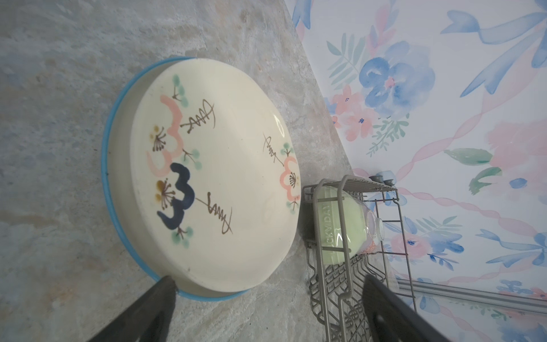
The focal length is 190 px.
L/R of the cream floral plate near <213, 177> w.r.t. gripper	left
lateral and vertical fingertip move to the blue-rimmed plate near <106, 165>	9.1 cm to the left / 4.4 cm up
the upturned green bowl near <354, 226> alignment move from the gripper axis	12.0 cm to the right / 8.7 cm down
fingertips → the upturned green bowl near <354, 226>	20.6 cm
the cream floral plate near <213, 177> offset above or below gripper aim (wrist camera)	0.9 cm up
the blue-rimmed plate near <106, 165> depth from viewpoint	10.8 cm
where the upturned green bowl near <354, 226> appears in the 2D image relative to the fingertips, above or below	above
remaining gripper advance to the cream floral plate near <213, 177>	9.3 cm
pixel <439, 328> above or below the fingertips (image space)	below
